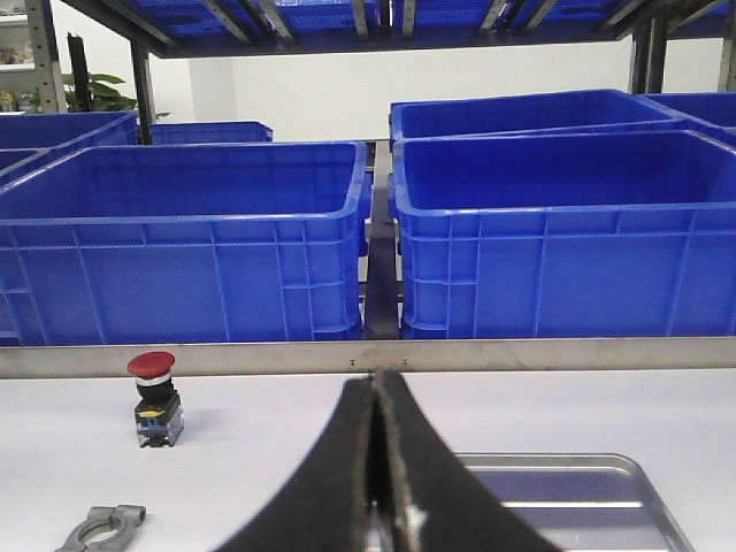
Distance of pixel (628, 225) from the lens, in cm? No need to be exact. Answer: 54 centimetres
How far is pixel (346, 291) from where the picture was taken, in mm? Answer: 599 millimetres
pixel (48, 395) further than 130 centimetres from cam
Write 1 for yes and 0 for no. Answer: 0
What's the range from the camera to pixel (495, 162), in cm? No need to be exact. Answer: 82 centimetres
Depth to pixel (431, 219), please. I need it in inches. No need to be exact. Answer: 21 inches
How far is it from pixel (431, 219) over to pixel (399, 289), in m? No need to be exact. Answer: 0.18 metres
